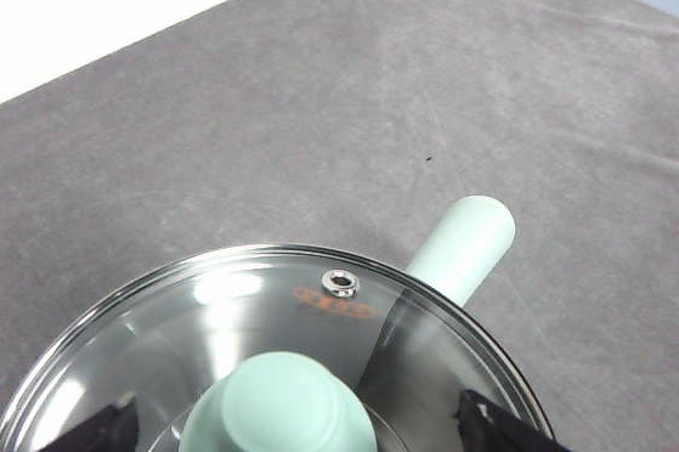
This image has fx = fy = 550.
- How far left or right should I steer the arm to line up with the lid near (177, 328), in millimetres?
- Left 42mm.
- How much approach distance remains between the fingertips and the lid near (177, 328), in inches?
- 2.6in.
